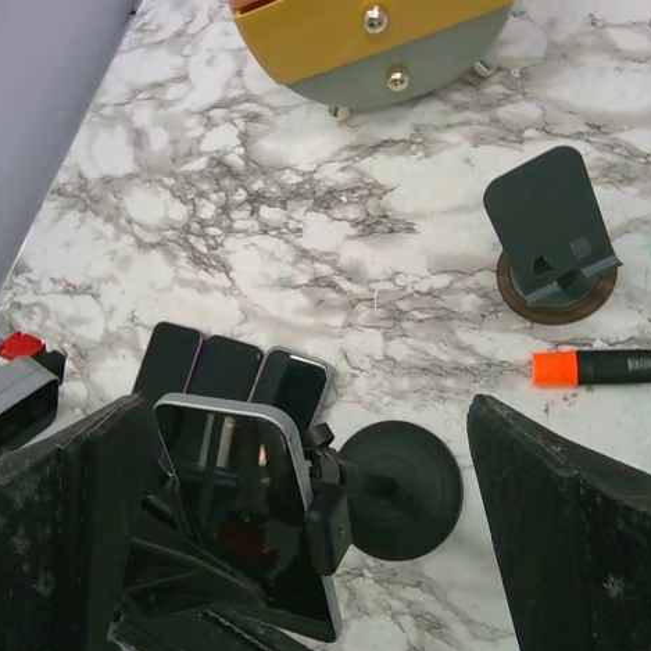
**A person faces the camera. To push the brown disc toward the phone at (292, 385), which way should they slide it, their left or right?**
Right

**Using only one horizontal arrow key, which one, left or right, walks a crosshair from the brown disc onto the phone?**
Left

